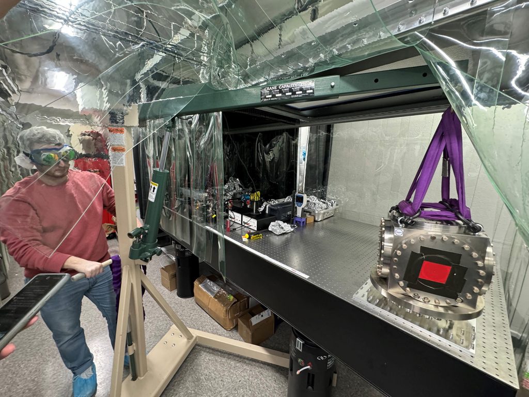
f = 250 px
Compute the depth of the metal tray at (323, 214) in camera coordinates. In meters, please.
around 2.117 meters
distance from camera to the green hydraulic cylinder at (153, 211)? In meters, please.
around 1.266 meters
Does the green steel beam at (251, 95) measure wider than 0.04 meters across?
yes
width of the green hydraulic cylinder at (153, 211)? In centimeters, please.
around 7.2 centimeters
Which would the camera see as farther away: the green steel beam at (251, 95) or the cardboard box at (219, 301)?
the cardboard box
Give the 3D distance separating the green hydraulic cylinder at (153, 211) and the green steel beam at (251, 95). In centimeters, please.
around 73.9 centimeters
